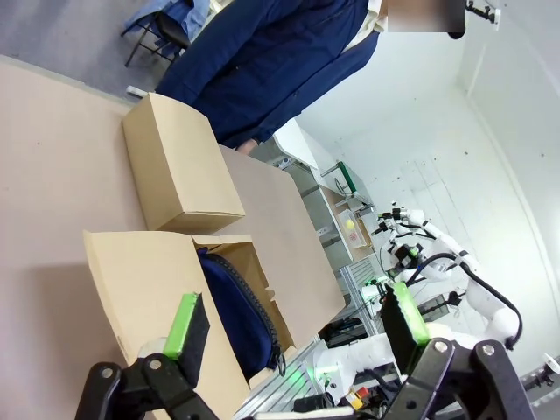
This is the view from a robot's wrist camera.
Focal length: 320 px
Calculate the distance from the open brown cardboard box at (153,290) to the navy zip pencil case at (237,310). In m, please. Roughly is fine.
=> 0.17
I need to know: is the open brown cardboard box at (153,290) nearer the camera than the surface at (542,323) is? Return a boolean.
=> true
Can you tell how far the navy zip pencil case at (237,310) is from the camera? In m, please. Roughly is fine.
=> 0.46
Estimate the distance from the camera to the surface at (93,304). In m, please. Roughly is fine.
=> 0.35
